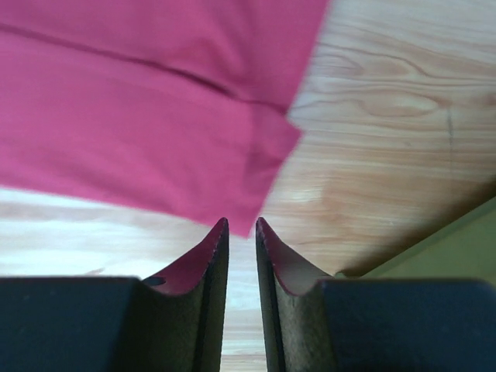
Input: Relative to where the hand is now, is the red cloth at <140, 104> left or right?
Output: left
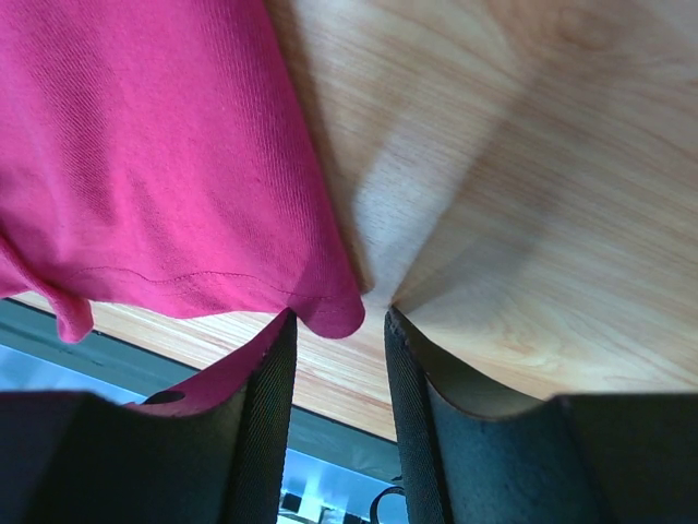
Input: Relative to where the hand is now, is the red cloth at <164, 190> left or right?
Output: left
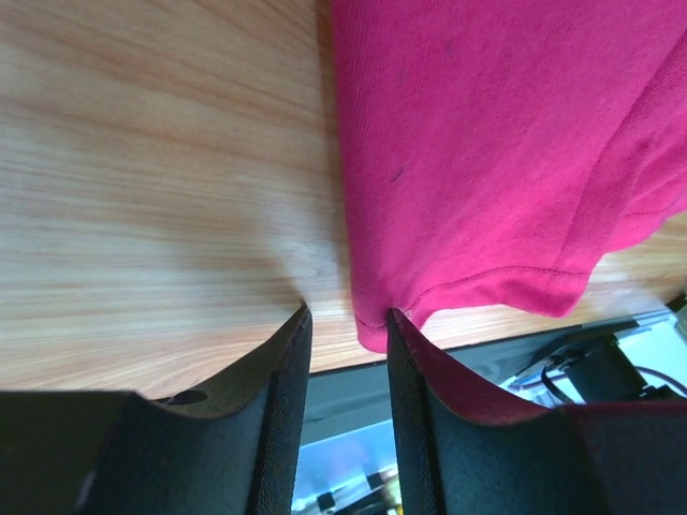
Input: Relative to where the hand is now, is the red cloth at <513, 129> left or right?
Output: right
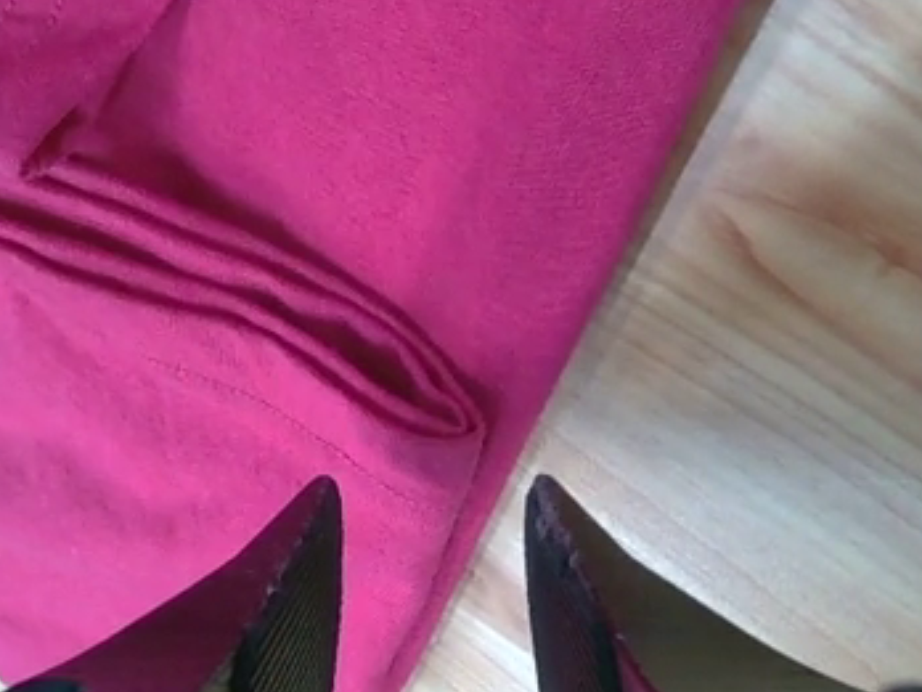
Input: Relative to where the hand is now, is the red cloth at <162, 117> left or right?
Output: left
